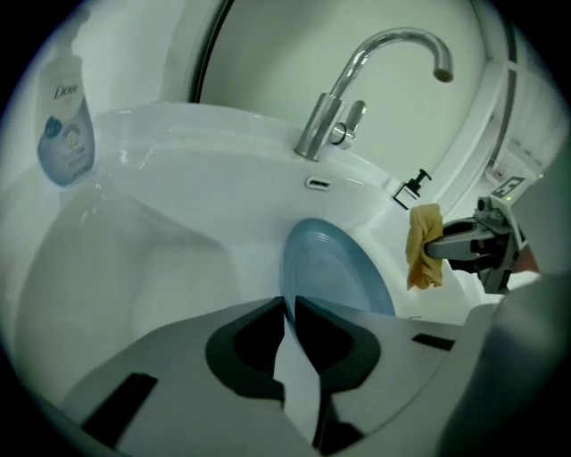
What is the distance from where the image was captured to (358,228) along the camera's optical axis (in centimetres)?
35.6

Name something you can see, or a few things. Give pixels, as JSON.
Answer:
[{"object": "plate", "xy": [332, 273]}]

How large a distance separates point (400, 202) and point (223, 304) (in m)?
0.552

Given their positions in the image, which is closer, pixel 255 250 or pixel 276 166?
pixel 276 166

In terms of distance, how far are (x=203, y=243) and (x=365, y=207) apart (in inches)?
13.93

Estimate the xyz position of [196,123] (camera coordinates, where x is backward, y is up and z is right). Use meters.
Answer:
(-0.146, 0.157, -0.135)

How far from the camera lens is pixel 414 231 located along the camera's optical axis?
0.158 meters

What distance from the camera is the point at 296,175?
0.613 feet

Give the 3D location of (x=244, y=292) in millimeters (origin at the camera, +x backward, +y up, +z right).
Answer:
(-177, -89, -63)

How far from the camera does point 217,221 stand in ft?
0.587

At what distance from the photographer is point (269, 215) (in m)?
0.210

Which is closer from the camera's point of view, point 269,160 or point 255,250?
point 269,160

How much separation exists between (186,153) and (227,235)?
0.126m

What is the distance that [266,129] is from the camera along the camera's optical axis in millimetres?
196

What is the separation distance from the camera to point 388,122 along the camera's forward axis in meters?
0.390

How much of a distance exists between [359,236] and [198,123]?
0.433 metres

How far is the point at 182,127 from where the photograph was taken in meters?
0.138

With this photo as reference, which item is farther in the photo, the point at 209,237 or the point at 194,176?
the point at 209,237
